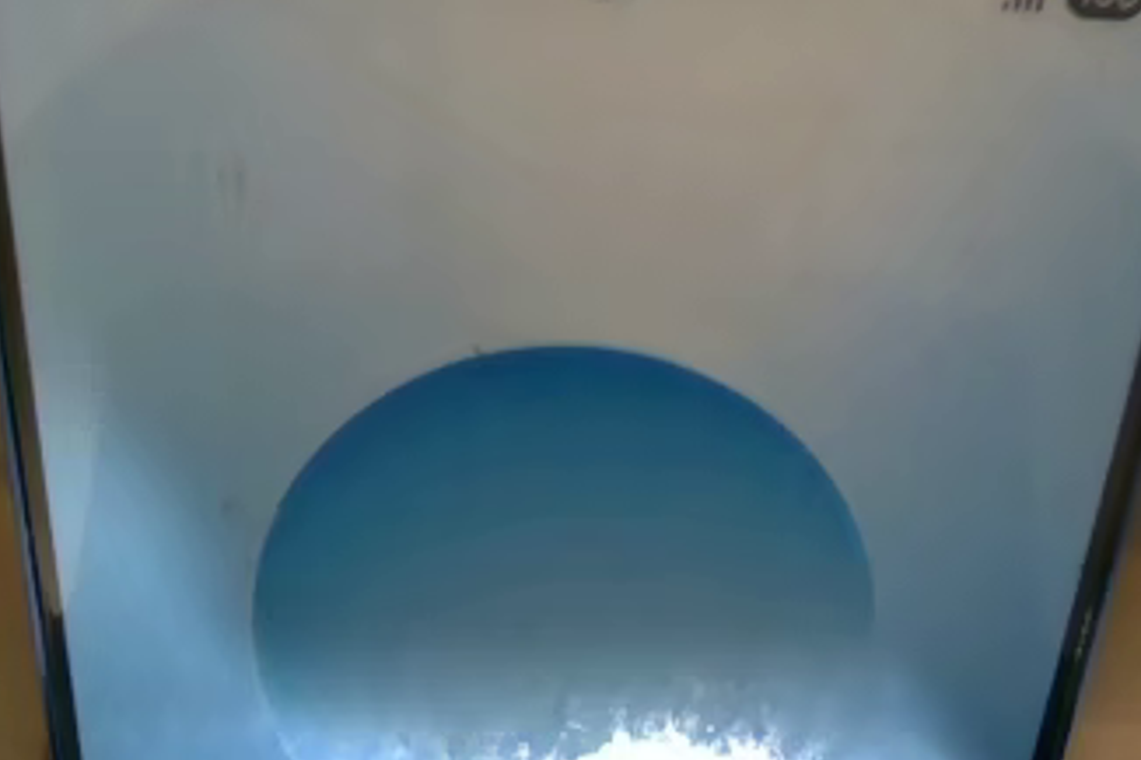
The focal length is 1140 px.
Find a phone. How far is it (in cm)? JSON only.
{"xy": [596, 204], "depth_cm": 6.4}
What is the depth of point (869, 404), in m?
0.070
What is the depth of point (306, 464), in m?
0.071
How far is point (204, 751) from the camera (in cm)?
8.0
